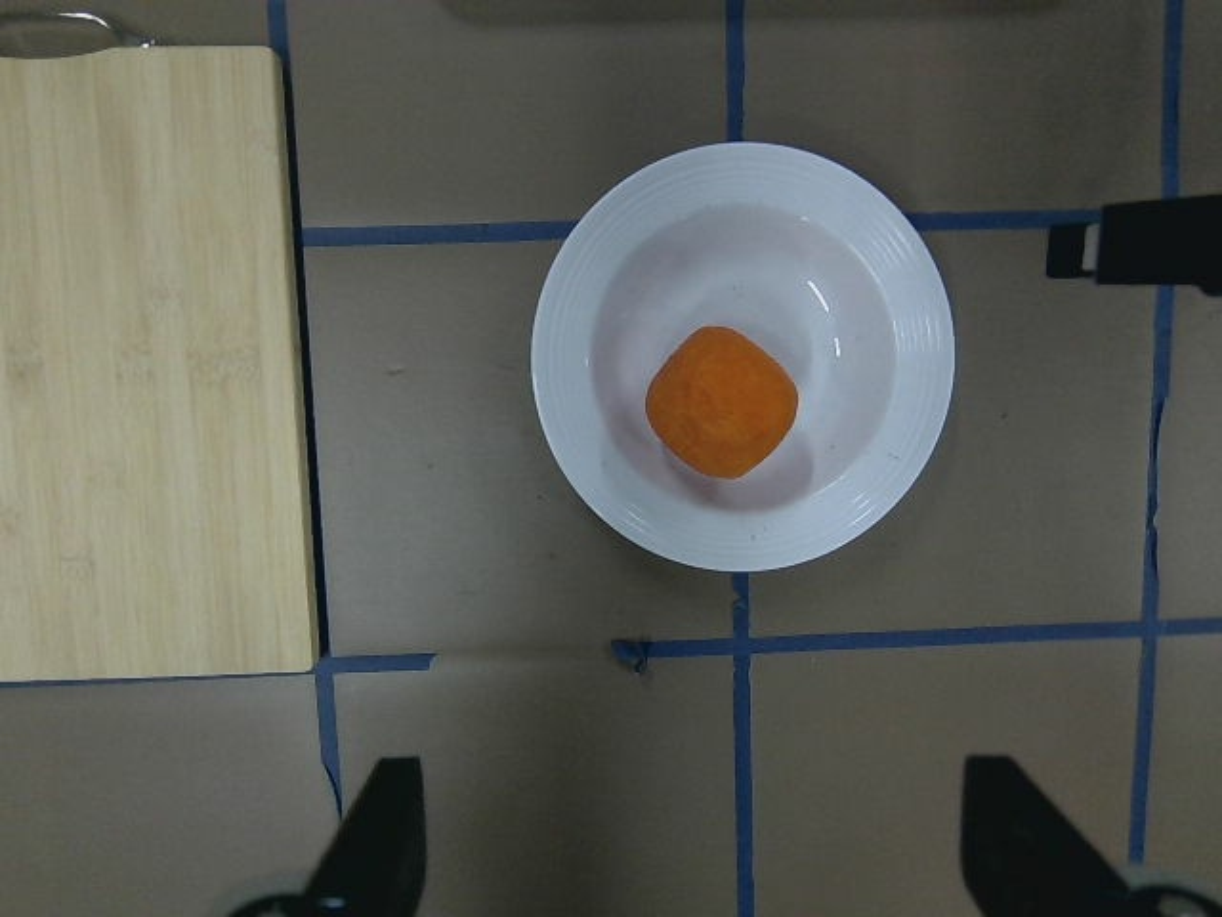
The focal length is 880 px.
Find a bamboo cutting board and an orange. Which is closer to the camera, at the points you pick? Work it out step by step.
Bamboo cutting board: pixel (155, 497), depth ≈ 48.1 cm
Orange: pixel (722, 400), depth ≈ 43.3 cm
Depths: 43.3 < 48.1
Closer: orange
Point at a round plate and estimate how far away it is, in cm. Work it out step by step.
Location: (760, 239)
Edges: (742, 144), (742, 570)
Size in the image = 570 - 144 = 426 px
Real size ≈ 22.3 cm
Distance = focal length · real size / size in the image = 880 · 22.3 / 426 = 46.1 cm
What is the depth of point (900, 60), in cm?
47.6
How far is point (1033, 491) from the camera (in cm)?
51.1
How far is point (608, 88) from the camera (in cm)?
47.1
